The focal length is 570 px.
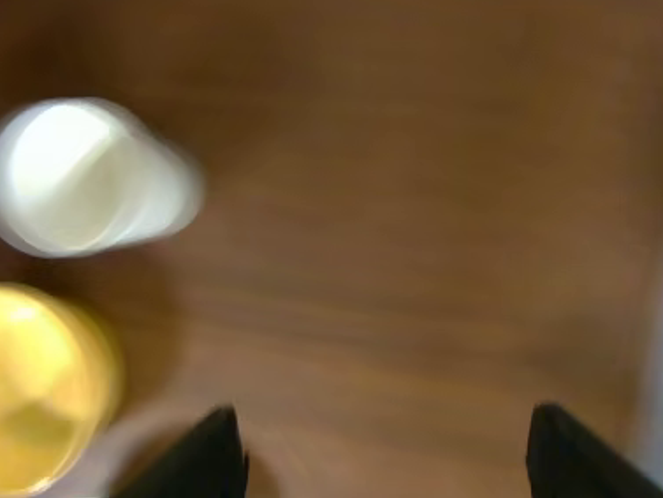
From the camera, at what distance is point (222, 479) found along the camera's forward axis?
8.6 cm

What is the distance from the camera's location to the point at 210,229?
37.2 centimetres

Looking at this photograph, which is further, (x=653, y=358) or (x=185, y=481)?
(x=653, y=358)

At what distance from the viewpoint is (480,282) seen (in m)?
0.334

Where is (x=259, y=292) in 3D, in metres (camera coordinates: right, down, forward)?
(-0.044, 0.027, 0.365)

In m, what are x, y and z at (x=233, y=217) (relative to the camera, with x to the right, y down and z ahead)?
(-0.061, -0.020, 0.369)

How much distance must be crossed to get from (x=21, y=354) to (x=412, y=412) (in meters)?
0.258

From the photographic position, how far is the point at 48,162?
0.327m

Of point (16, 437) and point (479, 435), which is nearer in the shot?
point (479, 435)

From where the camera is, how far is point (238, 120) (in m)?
0.367

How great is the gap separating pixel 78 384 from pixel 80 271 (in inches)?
2.86

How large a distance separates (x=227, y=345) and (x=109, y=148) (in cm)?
13.7

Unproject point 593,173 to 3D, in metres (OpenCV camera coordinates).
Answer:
(0.153, -0.044, 0.318)

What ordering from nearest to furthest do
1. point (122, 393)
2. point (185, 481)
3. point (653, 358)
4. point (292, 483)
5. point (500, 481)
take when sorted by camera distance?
point (185, 481)
point (653, 358)
point (500, 481)
point (292, 483)
point (122, 393)

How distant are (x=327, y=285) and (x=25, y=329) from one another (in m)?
0.203

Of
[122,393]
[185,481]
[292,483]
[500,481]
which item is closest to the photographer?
[185,481]

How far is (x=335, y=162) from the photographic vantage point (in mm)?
353

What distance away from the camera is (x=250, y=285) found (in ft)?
1.202

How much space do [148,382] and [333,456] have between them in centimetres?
12.8

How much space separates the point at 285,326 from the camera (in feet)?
1.186

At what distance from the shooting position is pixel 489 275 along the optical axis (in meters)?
0.332

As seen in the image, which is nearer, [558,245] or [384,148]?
[558,245]
